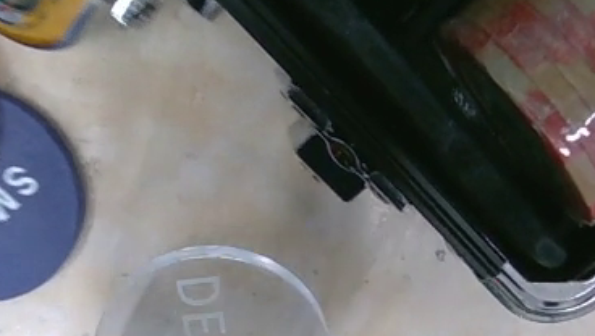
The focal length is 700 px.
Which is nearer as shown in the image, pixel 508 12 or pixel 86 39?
pixel 508 12

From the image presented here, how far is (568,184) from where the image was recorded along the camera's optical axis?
0.343 ft

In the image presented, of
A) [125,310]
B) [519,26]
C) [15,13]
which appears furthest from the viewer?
[125,310]

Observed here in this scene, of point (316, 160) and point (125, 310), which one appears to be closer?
point (316, 160)

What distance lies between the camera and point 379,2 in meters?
0.11

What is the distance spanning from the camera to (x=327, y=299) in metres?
0.16

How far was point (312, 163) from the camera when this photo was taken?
0.11 m

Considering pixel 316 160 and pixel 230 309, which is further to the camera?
pixel 230 309

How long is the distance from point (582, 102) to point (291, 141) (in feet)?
0.20

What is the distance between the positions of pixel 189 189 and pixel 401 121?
5.7 centimetres

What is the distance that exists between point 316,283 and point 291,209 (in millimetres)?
19

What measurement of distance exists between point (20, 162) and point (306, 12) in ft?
0.23

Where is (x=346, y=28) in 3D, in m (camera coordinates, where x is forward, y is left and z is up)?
(0.100, -0.006, 0.019)

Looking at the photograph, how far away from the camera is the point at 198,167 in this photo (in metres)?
0.15

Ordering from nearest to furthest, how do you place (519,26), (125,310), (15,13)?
1. (519,26)
2. (15,13)
3. (125,310)

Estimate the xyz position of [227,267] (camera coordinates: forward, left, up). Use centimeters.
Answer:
(14.4, 1.5, -2.1)

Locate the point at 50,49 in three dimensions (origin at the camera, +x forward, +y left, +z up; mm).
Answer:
(136, 48, 23)

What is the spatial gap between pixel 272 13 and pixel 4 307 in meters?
0.10

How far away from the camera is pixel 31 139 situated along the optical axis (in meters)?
0.14

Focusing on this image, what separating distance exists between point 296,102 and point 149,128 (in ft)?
0.15

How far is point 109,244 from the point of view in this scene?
14.9cm

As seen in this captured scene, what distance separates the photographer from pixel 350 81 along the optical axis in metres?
0.11

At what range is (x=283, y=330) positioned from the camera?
147mm
